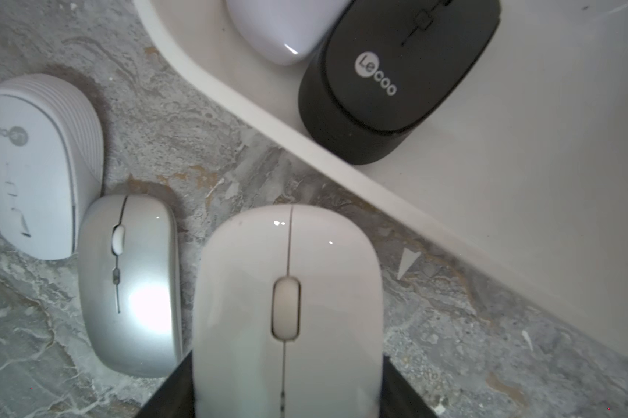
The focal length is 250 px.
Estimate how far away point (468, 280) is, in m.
0.146
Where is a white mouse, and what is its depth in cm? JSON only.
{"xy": [287, 299], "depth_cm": 7.0}
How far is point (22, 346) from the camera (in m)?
0.176
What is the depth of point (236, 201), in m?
0.150
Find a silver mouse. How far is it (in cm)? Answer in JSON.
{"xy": [128, 250], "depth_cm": 13.9}
